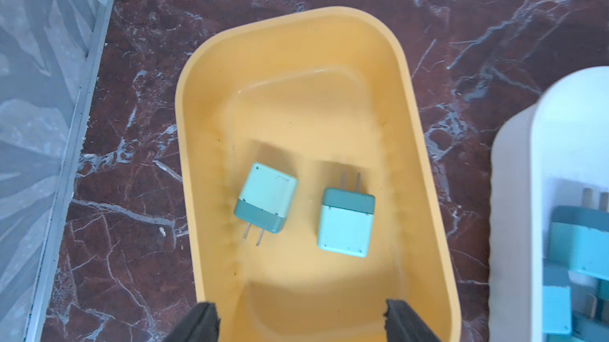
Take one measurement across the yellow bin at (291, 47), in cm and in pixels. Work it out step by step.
True span: about 16.3 cm
Opposite edges: (189, 241), (435, 190)
Apparent span = sqrt((435 - 189)^2 + (241 - 190)^2) = 251 px
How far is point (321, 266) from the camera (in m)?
0.234
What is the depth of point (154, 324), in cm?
24.4
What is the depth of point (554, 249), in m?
0.213
